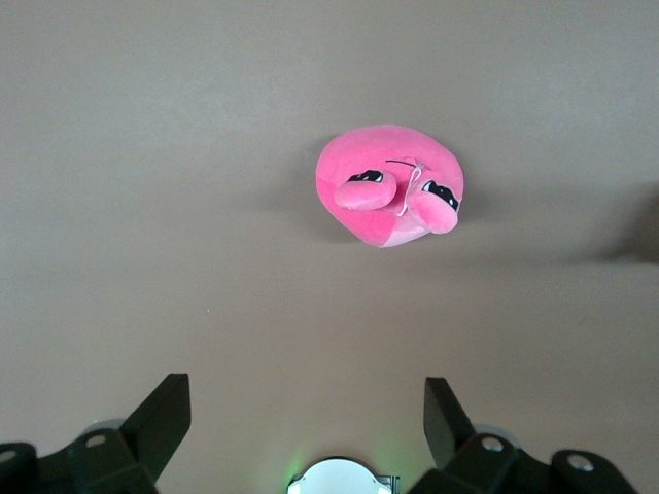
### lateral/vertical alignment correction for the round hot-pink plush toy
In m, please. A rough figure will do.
right by 0.07 and up by 0.11

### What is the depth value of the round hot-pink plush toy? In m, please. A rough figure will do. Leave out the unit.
0.39

